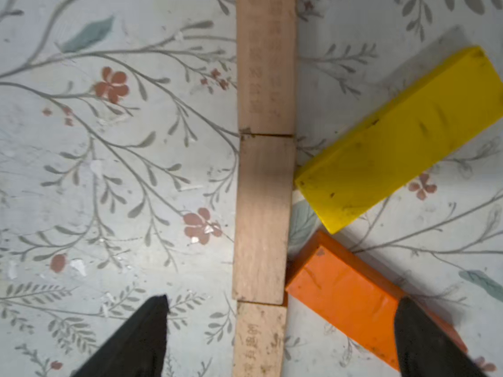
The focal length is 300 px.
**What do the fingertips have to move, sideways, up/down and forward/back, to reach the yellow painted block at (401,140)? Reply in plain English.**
Move the gripper 0.049m right, 0.033m up and 0.052m forward.

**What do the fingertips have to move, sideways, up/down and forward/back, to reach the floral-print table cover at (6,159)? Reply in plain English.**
Move the gripper 0.138m left, 0.014m up and 0.067m forward.

